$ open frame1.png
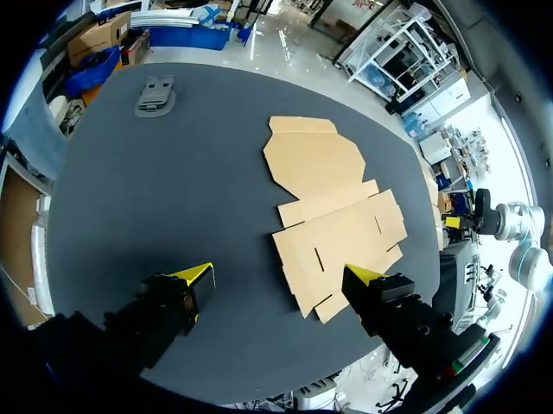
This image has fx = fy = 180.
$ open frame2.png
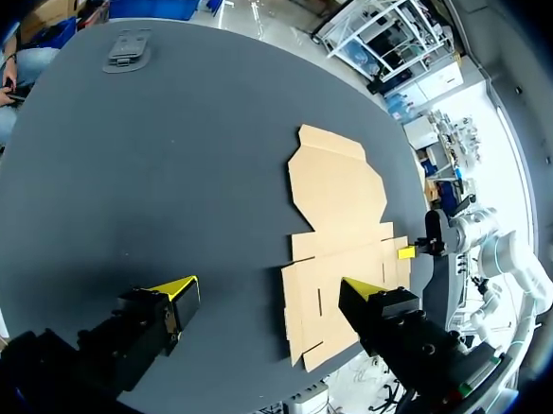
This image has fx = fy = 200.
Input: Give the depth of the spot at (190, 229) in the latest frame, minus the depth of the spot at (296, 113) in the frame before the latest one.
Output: -0.181 m.
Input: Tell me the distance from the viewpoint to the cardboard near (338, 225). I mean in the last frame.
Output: 0.317 m.
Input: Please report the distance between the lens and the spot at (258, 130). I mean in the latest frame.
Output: 0.277 m.
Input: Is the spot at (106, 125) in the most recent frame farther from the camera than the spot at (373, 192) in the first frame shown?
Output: No.
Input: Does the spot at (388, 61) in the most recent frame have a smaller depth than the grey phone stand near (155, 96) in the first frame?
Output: No.
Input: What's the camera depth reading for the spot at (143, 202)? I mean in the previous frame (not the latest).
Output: 0.205 m.
